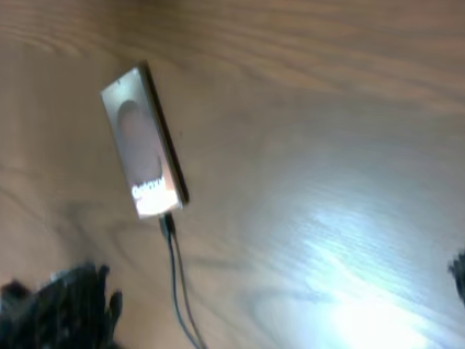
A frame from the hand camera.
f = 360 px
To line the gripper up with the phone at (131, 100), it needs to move 6.2 inches left.
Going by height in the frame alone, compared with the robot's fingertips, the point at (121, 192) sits higher.
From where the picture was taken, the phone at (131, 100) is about 15.9 inches away.
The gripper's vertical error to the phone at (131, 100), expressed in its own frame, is 1.8 inches down.
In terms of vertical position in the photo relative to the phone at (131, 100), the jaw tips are further down.
